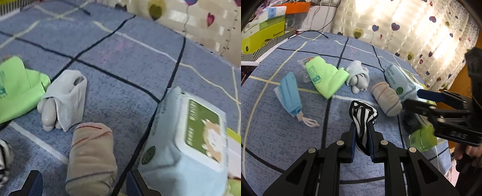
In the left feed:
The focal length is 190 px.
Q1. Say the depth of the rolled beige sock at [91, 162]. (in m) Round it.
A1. 0.16

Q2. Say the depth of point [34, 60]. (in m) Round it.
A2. 0.30

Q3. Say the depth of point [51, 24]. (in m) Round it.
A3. 0.40

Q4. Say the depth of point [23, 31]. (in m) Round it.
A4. 0.36

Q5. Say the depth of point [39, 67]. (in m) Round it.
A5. 0.29

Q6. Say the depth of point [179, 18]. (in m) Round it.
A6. 0.50

